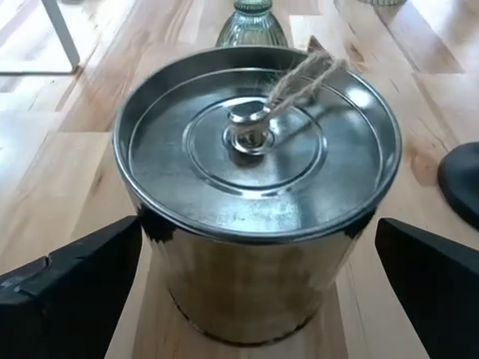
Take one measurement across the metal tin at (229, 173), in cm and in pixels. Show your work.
Physical size ≈ 7.6 cm
Edges: (122, 110), (350, 245)
Size in pixels = √((350 − 122)² + (245 − 110)²) = 265 px
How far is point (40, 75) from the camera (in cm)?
26.7
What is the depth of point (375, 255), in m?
0.161
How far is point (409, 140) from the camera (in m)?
0.212
